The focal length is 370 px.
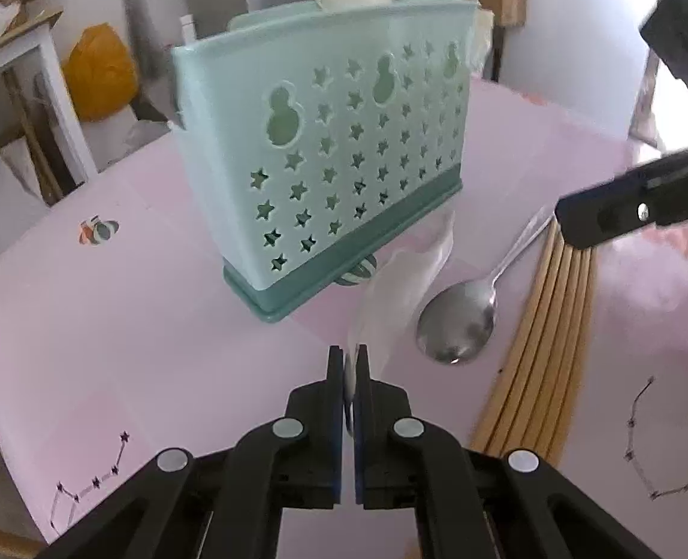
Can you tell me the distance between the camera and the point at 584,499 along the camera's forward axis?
51 mm

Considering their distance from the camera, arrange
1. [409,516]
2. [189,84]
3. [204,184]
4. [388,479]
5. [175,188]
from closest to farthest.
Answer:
1. [388,479]
2. [189,84]
3. [409,516]
4. [204,184]
5. [175,188]

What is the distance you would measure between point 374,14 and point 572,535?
0.179m

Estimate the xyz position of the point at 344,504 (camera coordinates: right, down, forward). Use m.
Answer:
(0.000, 0.090, 0.128)

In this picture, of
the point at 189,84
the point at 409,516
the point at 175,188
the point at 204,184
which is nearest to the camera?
the point at 189,84

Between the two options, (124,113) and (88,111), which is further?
(124,113)

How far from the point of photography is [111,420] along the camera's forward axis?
0.152m

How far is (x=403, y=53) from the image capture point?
0.149 m

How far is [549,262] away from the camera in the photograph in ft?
0.677

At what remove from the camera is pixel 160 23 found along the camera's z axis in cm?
143.7

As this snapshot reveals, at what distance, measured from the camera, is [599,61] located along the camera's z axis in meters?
1.033

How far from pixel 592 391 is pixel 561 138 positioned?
0.295 meters

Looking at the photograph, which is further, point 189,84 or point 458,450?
point 189,84

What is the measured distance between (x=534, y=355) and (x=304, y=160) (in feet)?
0.470

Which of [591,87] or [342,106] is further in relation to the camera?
[591,87]

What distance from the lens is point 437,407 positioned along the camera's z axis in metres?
0.155

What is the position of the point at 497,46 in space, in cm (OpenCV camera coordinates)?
(65.6, -99.2, 124.7)

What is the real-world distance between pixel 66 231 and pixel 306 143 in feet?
0.903

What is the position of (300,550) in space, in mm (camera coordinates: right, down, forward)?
(-17, 106, 115)

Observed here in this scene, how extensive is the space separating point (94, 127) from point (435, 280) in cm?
158.3

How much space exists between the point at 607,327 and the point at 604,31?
1533 millimetres

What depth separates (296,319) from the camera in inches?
7.57

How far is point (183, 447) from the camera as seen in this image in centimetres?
14.5
